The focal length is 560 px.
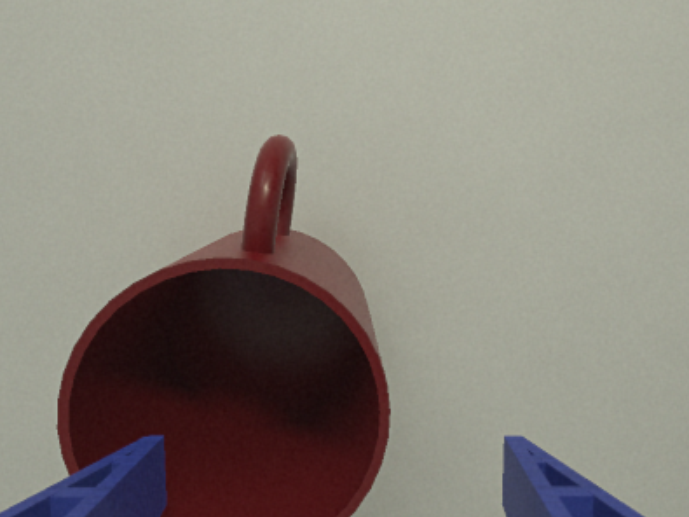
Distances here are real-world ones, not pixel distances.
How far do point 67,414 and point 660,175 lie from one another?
9.84 inches

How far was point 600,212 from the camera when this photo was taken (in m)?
0.250

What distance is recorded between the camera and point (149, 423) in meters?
0.208

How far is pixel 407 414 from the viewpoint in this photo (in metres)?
0.262

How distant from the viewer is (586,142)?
246 millimetres

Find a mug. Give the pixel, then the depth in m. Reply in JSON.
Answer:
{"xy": [239, 386], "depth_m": 0.255}

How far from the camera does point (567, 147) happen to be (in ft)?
0.806

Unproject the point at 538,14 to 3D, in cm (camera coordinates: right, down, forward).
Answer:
(8.5, -10.7, 23.7)

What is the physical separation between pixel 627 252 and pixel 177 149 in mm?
207

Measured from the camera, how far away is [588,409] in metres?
0.263

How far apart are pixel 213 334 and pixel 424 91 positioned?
0.140 metres

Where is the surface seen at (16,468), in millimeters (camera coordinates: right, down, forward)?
(-144, 92, 263)

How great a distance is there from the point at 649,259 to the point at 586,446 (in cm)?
9.4

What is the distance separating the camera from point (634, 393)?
26.3 centimetres

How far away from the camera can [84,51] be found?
0.780 feet
